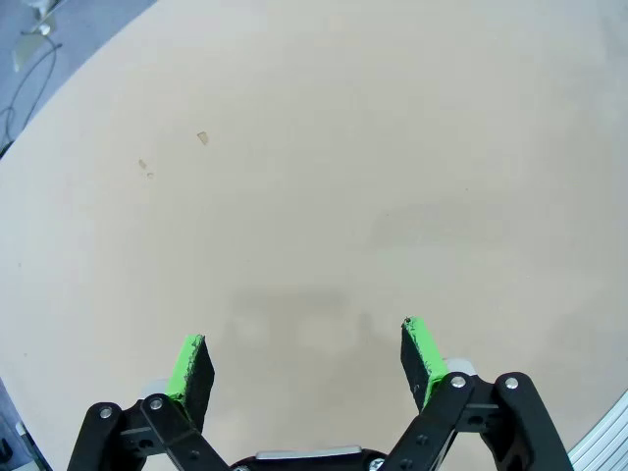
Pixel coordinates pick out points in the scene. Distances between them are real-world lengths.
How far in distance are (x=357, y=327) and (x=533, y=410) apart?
0.563 feet

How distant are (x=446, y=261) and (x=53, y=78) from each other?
47.00 inches

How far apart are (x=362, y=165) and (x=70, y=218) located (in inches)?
10.61

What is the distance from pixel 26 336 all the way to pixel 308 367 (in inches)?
11.66

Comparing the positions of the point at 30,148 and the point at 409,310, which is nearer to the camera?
the point at 409,310

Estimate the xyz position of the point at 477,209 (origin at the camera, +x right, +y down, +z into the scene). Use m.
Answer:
(0.117, -0.032, 0.247)

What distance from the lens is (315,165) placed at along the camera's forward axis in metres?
0.259

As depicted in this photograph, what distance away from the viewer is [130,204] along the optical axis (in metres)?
0.270

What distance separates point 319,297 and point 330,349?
0.038 metres

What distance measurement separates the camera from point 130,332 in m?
0.260

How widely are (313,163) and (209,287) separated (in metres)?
0.122

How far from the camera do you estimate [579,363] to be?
0.750 feet

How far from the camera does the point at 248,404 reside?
0.248 meters

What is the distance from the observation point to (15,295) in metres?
0.275

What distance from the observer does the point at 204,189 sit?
265mm

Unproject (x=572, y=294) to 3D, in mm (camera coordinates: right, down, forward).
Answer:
(203, 35, 234)

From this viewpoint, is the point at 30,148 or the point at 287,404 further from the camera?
the point at 30,148

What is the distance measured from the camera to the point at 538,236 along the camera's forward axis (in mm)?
241

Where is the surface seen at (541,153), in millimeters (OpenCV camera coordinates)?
(182, -81, 246)

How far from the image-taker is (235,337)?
253 mm
